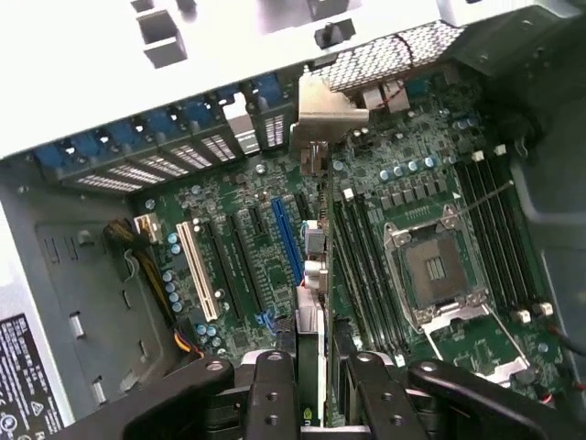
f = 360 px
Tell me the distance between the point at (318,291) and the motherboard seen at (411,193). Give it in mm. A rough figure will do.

around 189 millimeters

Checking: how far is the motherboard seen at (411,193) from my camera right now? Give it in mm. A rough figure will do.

around 310 millimeters

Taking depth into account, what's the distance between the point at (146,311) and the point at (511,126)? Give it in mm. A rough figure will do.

around 336 millimeters

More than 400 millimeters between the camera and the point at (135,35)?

no

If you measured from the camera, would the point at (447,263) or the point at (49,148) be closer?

the point at (49,148)

